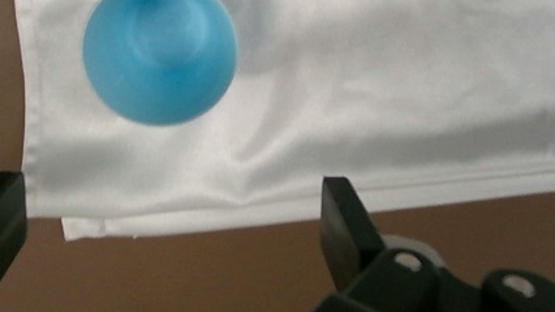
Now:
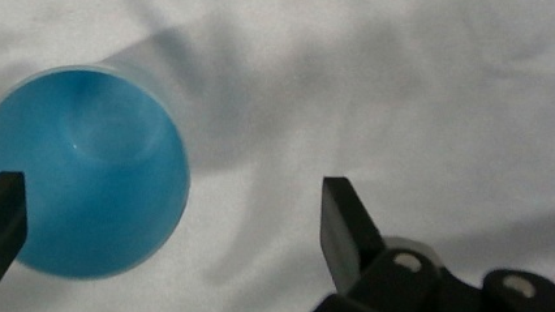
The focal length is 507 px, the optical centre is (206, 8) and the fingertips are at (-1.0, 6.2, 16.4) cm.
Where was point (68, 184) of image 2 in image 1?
[135, 74]
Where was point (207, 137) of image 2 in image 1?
[240, 49]
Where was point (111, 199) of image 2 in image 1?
[168, 86]
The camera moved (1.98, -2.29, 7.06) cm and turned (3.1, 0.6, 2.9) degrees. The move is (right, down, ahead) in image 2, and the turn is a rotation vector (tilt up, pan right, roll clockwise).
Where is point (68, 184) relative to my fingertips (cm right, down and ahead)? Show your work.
Match in image 1: (135, 74)
Lens distortion: small
With the camera's turn undone = (135, 74) rotated by (-3.1, -0.6, -2.9) degrees = (133, 106)
Parallax in y = 106 - 184 = -78 px
Pixels from centre = 106 - 8 = 98 px
Depth = (focal length · move down - pixels from centre · move ahead) / parallax = (507 · (-2.29) - 98 · 7.06) / (-78) = (-1161.03 - 691.88) / (-78) = -1852.91 / (-78) = 23.8 cm
Right of the camera = (x - centre x) · depth / focal length = (68 - 206) · 23.8 / 507 = -6.5 cm
Down from the camera = (y - centre y) · depth / focal length = (184 - 8) · 23.8 / 507 = 8.3 cm
Offset = (right, down, depth) - fingertips = (-6.5, 8.3, 23.8) - (-1.0, 6.2, 16.4) = (-5.5, 2.1, 7.4) cm
Would closing now pinch that exact spot? no
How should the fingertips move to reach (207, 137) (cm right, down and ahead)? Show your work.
Match in image 1: (240, 49)
Lens distortion: small
With the camera's turn undone = (240, 49) rotated by (-3.1, -0.6, -2.9) degrees = (238, 75)
Parallax in y = 75 - 137 = -62 px
Pixels from centre = 75 - 8 = 67 px
Depth = (focal length · move down - pixels from centre · move ahead) / parallax = (507 · (-2.29) - 67 · 7.06) / (-62) = (-1161.03 - 473.02) / (-62) = -1634.05 / (-62) = 26.4 cm
Right of the camera = (x - centre x) · depth / focal length = (207 - 206) · 26.4 / 507 = 0.1 cm
Down from the camera = (y - centre y) · depth / focal length = (137 - 8) · 26.4 / 507 = 6.7 cm
Offset = (right, down, depth) - fingertips = (0.1, 6.7, 26.4) - (-1.0, 6.2, 16.4) = (1.1, 0.5, 10.0) cm
Would closing now pinch that exact spot? no
